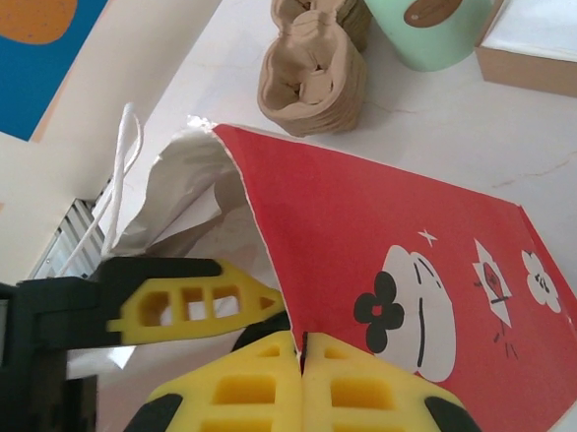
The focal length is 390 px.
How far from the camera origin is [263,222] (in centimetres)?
9.3

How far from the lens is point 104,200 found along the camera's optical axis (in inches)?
28.96

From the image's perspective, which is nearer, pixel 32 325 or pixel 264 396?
pixel 264 396

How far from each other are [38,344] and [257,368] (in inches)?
2.84

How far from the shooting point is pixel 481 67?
35.8cm

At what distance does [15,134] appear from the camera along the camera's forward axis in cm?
67.5

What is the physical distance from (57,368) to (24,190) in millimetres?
758

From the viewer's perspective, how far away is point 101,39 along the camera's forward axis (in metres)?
0.685

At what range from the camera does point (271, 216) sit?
0.315ft

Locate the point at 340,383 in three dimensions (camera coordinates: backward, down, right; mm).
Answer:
(-70, 30, 9)

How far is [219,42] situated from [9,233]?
0.547 m

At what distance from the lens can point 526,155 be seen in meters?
0.338

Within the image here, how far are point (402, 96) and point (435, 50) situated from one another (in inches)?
2.35

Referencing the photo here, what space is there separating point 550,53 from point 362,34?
0.205 m

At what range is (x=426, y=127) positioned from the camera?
0.400m

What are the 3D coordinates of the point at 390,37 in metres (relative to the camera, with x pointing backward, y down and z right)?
(-0.396, -0.185, 0.106)

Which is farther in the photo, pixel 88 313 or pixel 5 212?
pixel 5 212

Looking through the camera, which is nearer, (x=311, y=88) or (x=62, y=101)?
(x=311, y=88)

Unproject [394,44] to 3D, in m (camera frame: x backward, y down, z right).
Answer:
(-0.404, -0.181, 0.112)

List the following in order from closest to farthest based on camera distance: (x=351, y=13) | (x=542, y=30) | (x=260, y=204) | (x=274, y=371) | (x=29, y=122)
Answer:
(x=274, y=371) < (x=260, y=204) < (x=542, y=30) < (x=351, y=13) < (x=29, y=122)

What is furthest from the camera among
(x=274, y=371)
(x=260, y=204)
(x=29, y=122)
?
(x=29, y=122)

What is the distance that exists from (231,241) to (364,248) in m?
0.056

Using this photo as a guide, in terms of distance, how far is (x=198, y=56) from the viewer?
27.06 inches
